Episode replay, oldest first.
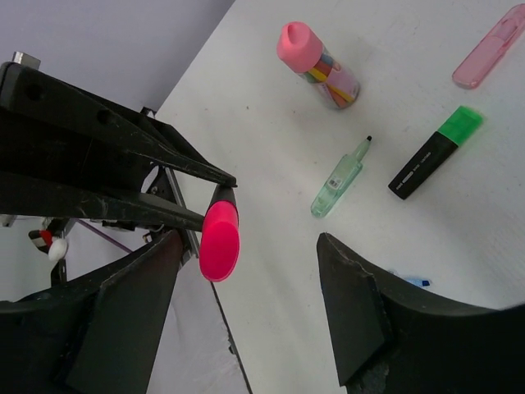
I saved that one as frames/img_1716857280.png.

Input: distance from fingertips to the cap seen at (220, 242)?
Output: 2.6 cm
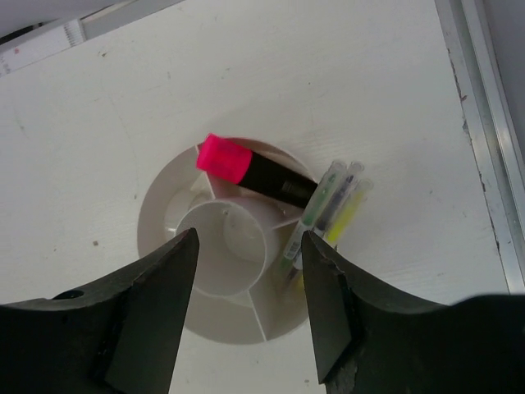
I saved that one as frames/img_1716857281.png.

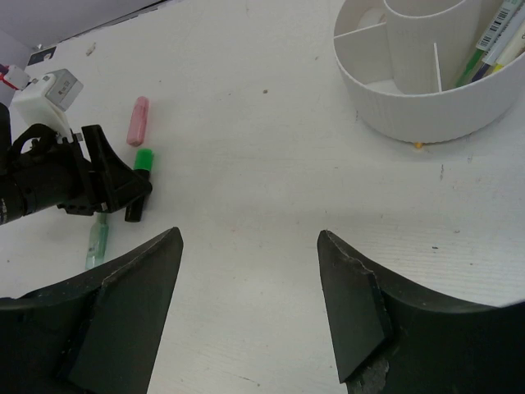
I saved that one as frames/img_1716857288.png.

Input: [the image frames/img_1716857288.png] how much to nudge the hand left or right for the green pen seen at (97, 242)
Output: left 22.6 cm
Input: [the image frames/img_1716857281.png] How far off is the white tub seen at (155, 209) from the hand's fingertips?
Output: 12.5 cm
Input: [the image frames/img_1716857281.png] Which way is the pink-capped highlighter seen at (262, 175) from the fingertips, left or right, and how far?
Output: right 0.6 cm
